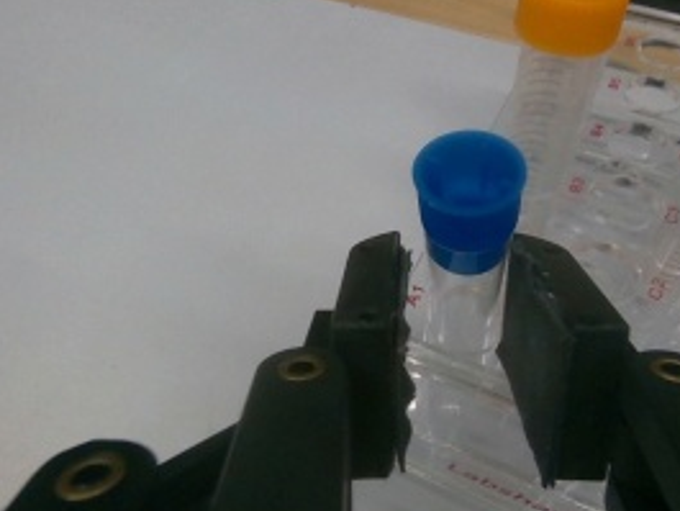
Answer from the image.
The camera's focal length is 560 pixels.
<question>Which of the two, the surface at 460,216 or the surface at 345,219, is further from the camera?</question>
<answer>I'd go with the surface at 345,219.</answer>
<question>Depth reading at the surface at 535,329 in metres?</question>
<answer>0.079 meters or so.</answer>
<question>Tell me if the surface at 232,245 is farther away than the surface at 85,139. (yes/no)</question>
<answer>no</answer>
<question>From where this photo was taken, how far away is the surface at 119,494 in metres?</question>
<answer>0.056 meters.</answer>
